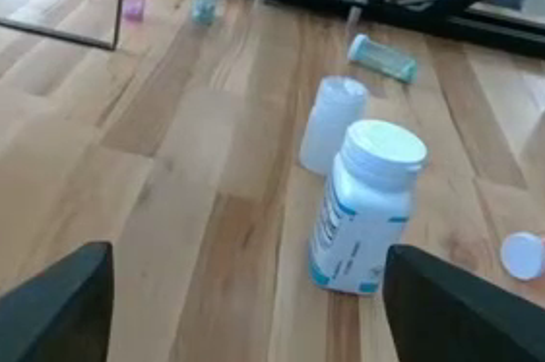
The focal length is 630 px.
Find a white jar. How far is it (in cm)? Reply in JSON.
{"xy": [365, 206], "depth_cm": 30.1}
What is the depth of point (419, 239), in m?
0.385
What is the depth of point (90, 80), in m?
0.486
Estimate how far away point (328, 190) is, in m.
0.321
